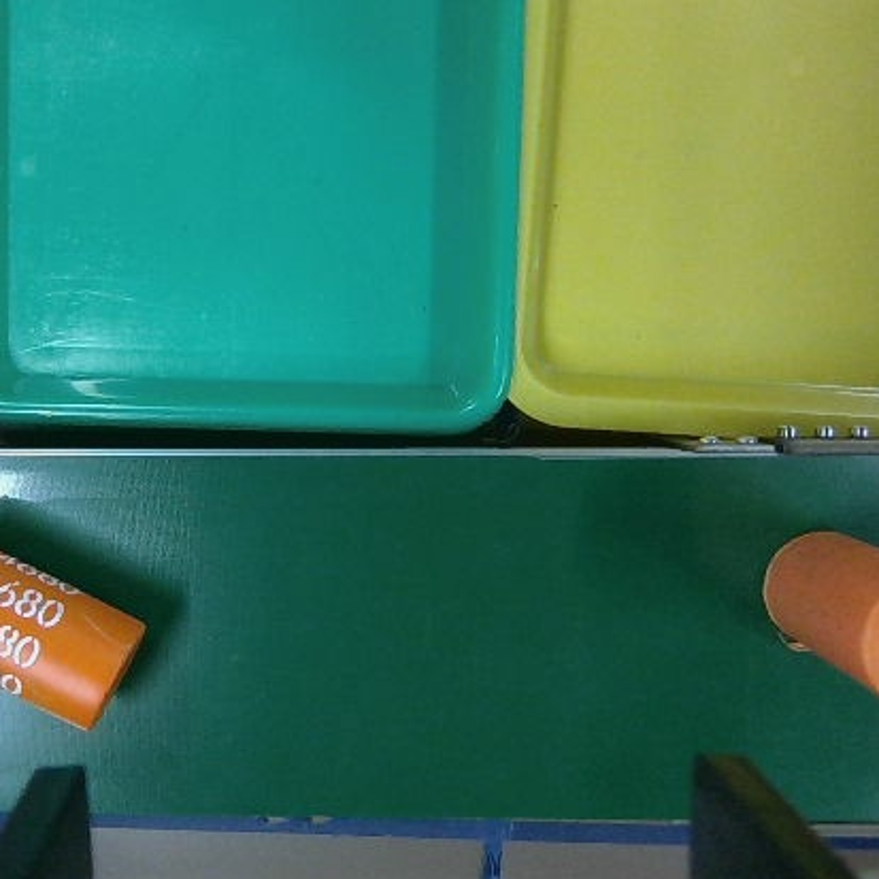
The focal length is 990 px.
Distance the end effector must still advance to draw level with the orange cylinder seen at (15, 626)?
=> 21.0 centimetres
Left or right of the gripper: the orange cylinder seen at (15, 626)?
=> left
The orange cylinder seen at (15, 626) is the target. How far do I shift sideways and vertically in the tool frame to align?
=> left 12.4 centimetres / down 4.2 centimetres
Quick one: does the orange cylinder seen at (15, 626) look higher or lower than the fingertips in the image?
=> higher
